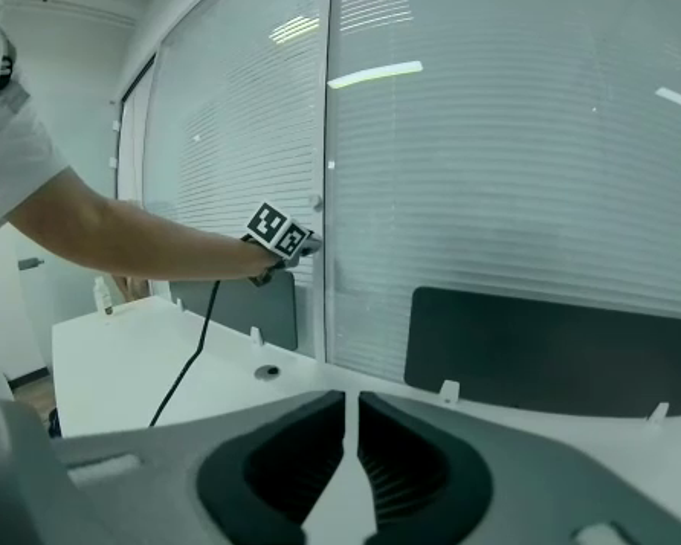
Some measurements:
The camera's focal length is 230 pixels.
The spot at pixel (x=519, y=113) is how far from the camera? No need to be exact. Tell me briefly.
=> The depth is 31 centimeters.
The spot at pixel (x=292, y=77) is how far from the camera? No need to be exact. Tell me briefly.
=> The depth is 51 centimeters.
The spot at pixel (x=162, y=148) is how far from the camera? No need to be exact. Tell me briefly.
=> The depth is 88 centimeters.
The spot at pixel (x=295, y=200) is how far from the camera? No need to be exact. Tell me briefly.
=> The depth is 57 centimeters.
